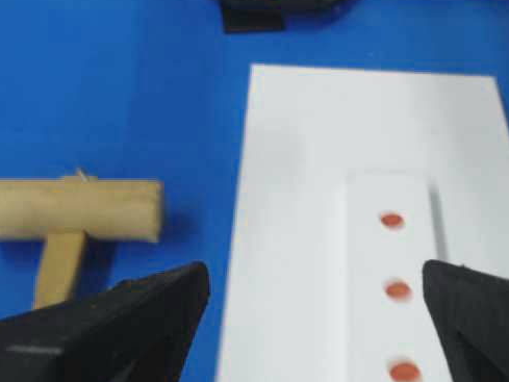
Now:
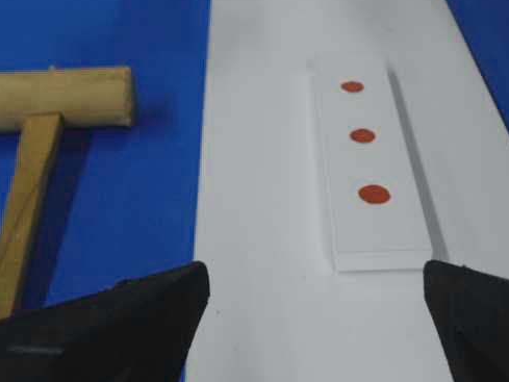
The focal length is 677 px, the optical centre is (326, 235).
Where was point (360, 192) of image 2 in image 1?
[388, 365]
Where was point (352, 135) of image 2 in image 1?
[385, 288]
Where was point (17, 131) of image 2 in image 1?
[38, 242]
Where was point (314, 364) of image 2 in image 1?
out of view
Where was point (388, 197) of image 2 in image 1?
[419, 377]
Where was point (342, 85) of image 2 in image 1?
[381, 218]
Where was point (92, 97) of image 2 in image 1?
[118, 218]
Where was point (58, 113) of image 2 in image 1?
[83, 232]
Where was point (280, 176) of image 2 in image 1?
[307, 322]
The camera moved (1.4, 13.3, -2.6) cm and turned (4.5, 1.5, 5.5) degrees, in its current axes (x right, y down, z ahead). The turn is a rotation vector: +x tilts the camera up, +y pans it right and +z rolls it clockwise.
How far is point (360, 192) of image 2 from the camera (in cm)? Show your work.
Same point in image 1: (388, 365)
Lens distortion: small
Without the rotation = (388, 365) rotated by (-4.5, -1.5, -5.5) degrees = (386, 415)
Disparity in y = 415 - 192 = 223 px
Pixels from centre = 415 - 235 = 180 px
Depth = (focal length · move down - pixels from centre · move ahead) / disparity = (677 · 13.3 - 180 · (-2.6)) / 223 = (9004.1 - (-468)) / 223 = 9472.1 / 223 = 42.5 cm
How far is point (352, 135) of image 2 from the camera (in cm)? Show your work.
Same point in image 1: (385, 288)
Lens distortion: small
Without the rotation = (385, 288) rotated by (-4.5, -1.5, -5.5) degrees = (375, 337)
Disparity in y = 337 - 135 = 202 px
Pixels from centre = 337 - 235 = 102 px
Depth = (focal length · move down - pixels from centre · move ahead) / disparity = (677 · 13.3 - 102 · (-2.6)) / 202 = (9004.1 - (-265.2)) / 202 = 9269.3 / 202 = 45.9 cm
